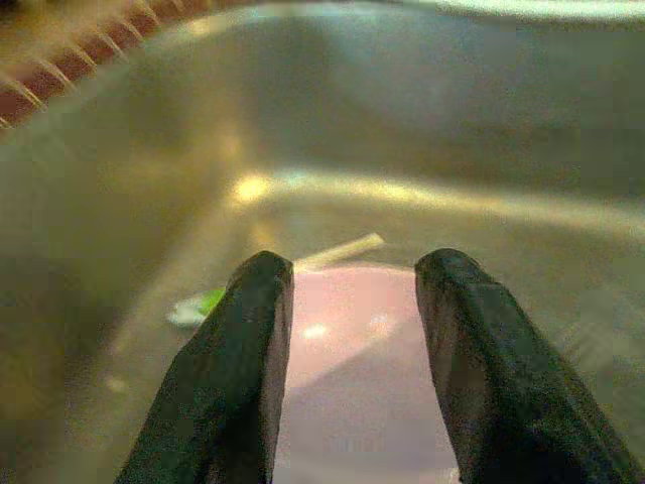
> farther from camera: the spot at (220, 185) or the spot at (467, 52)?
the spot at (220, 185)
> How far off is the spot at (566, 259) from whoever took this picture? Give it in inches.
10.6 inches
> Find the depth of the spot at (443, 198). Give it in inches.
11.5 inches
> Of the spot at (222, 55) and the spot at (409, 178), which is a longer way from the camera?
the spot at (409, 178)
